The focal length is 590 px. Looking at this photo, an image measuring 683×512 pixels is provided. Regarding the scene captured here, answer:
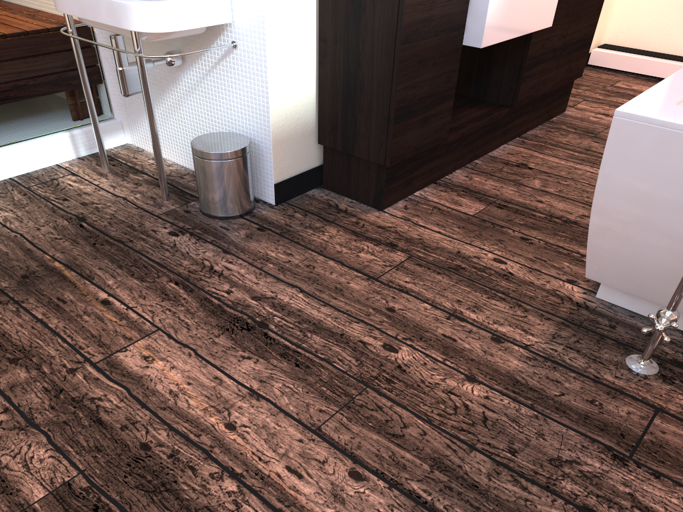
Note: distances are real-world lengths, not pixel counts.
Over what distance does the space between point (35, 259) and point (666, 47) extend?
437 cm

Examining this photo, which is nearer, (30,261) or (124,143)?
(30,261)

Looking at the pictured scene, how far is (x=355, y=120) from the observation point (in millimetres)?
2237

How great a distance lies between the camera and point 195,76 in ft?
7.69

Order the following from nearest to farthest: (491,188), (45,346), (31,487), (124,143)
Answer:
(31,487), (45,346), (491,188), (124,143)

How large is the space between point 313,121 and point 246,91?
302 mm

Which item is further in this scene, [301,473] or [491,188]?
[491,188]

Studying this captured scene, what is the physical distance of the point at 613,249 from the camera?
5.48 ft

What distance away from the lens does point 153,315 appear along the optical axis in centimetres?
178

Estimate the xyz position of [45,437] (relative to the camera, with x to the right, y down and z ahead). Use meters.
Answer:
(-0.70, 0.37, 1.39)

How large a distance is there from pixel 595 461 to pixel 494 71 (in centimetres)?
208

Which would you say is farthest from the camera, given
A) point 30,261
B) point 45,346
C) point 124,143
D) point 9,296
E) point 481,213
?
point 124,143

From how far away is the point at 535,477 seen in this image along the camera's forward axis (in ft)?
4.40

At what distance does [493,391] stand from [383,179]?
104 centimetres

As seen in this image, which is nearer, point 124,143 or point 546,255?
point 546,255

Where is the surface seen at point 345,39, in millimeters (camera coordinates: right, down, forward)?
(15, -854, 2101)

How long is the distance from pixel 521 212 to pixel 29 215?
1.94 meters

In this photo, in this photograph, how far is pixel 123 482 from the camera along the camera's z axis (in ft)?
4.27

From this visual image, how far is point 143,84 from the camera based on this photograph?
80.1 inches

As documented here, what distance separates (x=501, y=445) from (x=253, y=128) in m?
1.48

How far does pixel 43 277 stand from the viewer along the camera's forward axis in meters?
1.93

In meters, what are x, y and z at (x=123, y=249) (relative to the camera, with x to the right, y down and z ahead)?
(-0.77, -0.11, 2.08)

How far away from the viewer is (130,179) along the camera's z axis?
2569 millimetres
